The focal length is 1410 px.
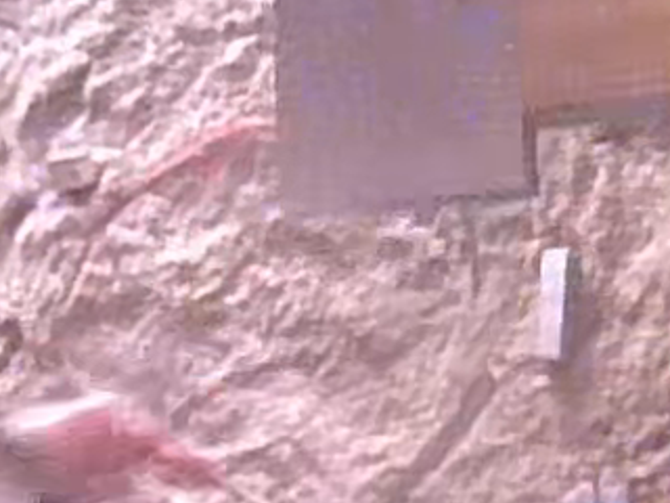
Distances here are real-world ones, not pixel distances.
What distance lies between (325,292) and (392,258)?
76mm

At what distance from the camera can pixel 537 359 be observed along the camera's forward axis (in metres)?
1.34

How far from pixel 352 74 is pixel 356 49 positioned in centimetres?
1.1

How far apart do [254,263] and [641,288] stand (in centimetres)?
39.5

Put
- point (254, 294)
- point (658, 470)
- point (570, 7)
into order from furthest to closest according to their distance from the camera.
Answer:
1. point (254, 294)
2. point (658, 470)
3. point (570, 7)

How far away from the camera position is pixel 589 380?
1.32 meters

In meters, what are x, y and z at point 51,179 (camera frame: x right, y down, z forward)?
(-0.291, -0.074, 1.539)

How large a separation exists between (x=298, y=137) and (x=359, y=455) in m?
0.80

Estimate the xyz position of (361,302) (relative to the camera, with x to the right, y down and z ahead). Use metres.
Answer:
(0.027, 0.051, 1.406)

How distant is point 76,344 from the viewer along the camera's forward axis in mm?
1497

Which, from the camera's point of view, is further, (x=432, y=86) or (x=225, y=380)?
(x=225, y=380)

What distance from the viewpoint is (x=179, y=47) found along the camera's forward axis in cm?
149.0

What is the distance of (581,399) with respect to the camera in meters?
1.32

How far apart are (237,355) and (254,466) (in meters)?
0.11

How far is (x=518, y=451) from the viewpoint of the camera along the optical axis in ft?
4.38

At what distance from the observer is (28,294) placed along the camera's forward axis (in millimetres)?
1524

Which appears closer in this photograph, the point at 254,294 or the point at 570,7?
the point at 570,7

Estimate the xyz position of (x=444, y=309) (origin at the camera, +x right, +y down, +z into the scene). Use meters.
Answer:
(0.107, 0.056, 1.377)

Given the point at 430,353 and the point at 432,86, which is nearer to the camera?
the point at 432,86

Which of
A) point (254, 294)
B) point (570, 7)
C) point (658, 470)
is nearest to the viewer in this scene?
point (570, 7)

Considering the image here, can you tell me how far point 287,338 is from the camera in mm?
1431

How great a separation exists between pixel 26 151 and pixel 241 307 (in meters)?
0.29

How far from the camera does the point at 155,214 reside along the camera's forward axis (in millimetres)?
1492
